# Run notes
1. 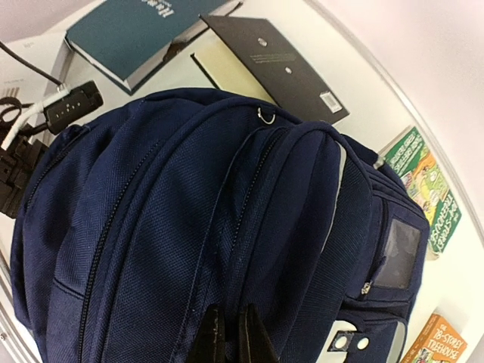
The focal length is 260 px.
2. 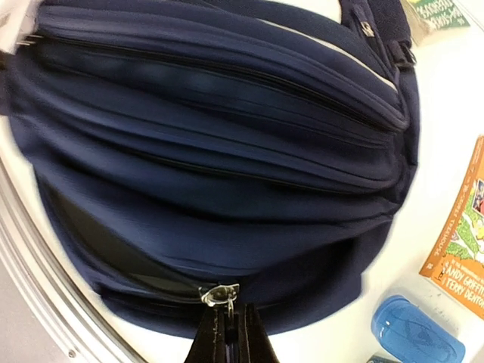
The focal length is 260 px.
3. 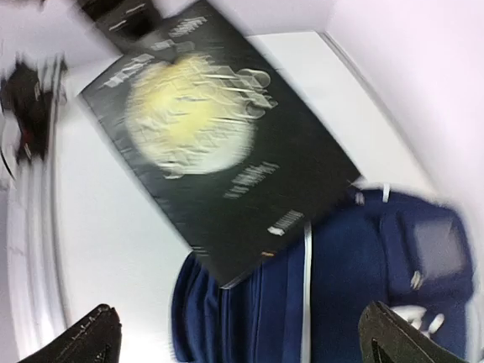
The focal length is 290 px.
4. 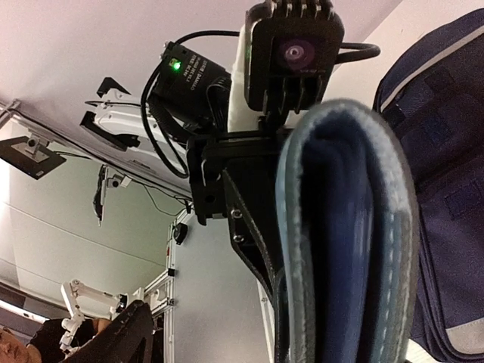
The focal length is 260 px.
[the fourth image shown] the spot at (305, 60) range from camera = 0.095m
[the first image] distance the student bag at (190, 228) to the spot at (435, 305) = 0.496m
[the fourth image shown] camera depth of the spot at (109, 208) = 1.541m
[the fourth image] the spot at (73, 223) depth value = 1.575m
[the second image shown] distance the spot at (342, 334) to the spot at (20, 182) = 0.464m
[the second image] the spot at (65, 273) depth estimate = 0.268m
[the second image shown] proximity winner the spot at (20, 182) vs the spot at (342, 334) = the spot at (342, 334)
